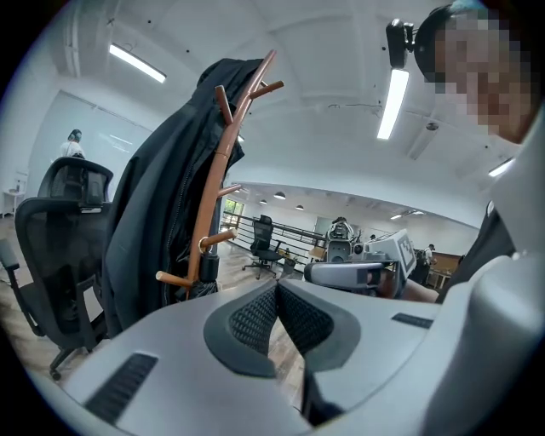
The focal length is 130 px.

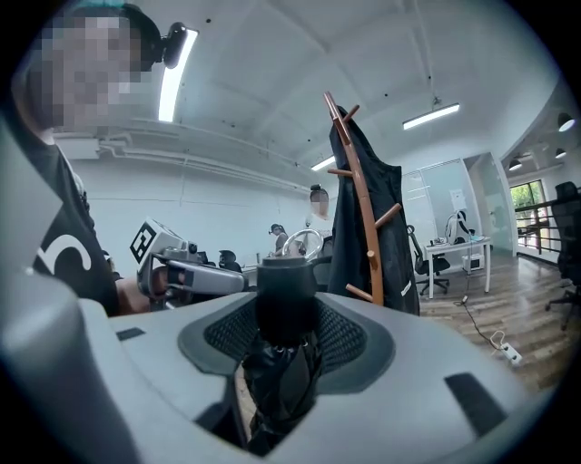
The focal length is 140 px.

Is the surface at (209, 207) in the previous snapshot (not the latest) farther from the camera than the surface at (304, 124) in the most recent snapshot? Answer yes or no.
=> no
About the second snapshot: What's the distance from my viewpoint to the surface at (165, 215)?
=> 6.6 feet
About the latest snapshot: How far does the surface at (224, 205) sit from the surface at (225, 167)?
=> 2.6 feet
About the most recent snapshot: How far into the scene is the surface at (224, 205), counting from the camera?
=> 9.3 feet
